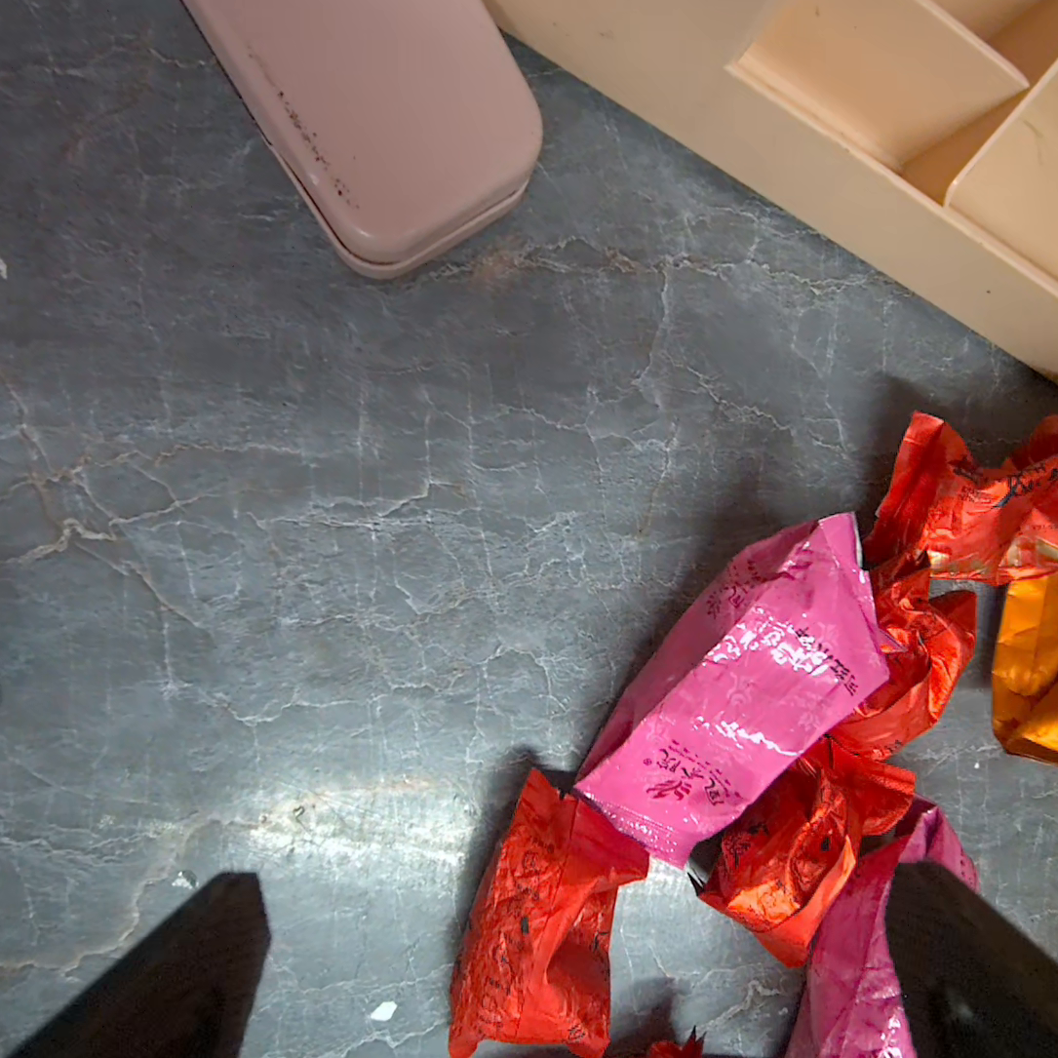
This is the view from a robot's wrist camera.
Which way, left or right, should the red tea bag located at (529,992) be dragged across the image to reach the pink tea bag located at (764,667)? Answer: right
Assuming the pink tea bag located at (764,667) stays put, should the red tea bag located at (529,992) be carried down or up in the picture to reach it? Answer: up
